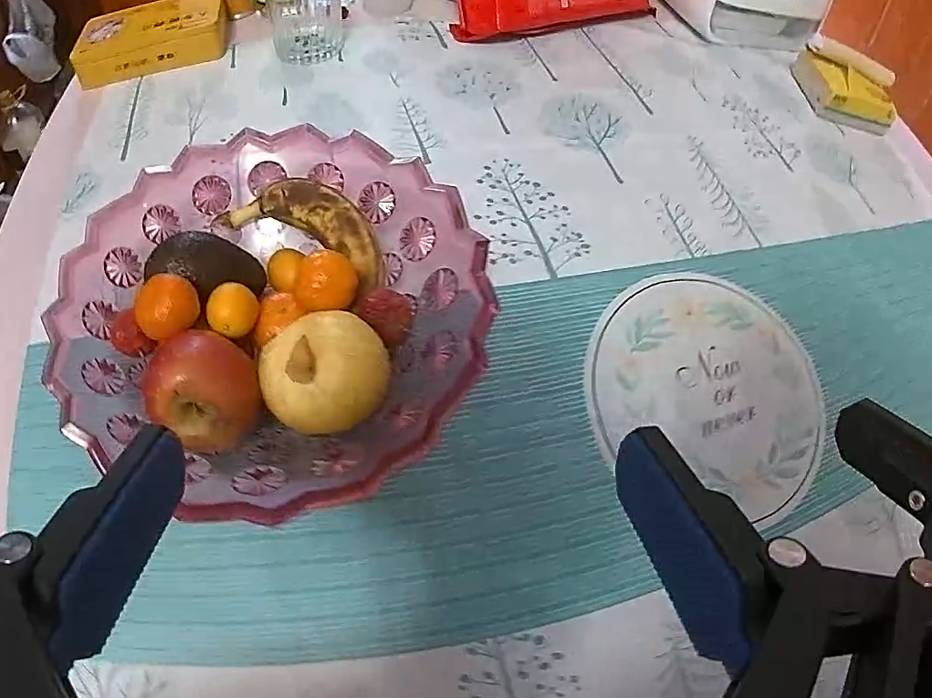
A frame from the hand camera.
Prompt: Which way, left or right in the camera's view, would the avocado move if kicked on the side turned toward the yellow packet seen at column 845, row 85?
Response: left

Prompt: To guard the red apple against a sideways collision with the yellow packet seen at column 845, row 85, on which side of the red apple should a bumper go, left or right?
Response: right

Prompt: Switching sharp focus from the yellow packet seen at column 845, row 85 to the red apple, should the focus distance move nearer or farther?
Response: nearer

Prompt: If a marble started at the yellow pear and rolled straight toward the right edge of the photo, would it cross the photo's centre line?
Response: yes

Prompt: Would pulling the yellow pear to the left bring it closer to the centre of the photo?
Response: no

